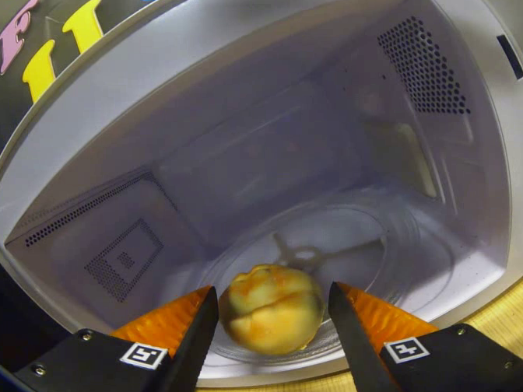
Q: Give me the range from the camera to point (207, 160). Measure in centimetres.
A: Its depth is about 31.0 centimetres.
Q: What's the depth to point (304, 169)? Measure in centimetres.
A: I'd say 31.2 centimetres.
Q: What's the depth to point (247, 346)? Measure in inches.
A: Approximately 4.7 inches.
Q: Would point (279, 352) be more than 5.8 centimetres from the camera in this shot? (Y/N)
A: Y.
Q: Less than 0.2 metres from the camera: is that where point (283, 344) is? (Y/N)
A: Y.
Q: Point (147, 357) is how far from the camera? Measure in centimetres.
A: Looks like 6.1 centimetres.
